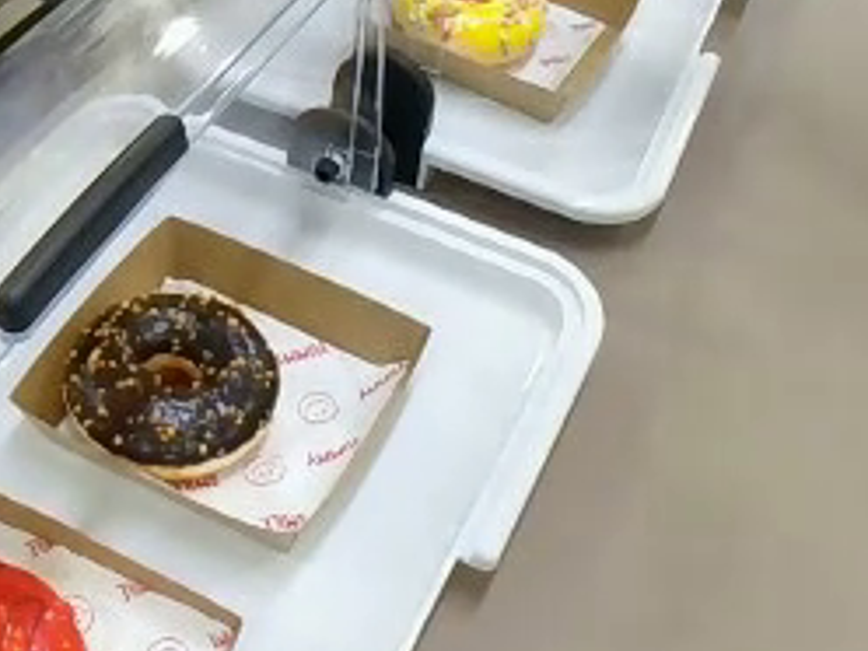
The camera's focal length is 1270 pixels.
The chocolate donut near (173, 376) lies at roughly 0.536 meters from the camera.
The chocolate donut near (173, 376) measures 0.087 meters across.
